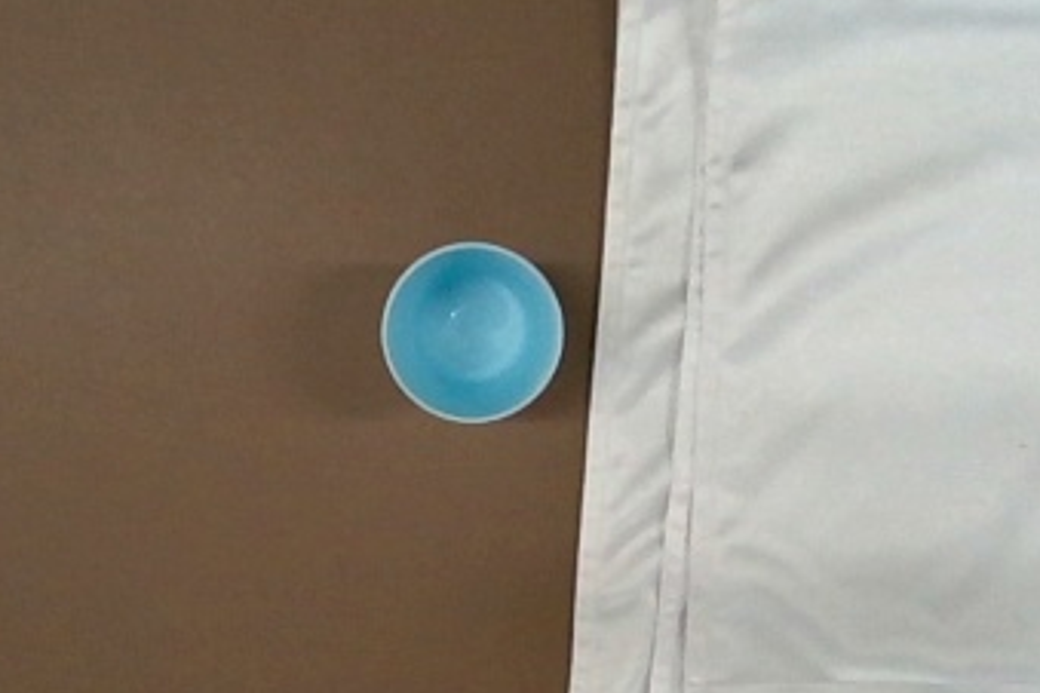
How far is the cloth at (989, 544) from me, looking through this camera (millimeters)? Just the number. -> 590
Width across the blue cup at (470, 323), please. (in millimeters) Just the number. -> 86
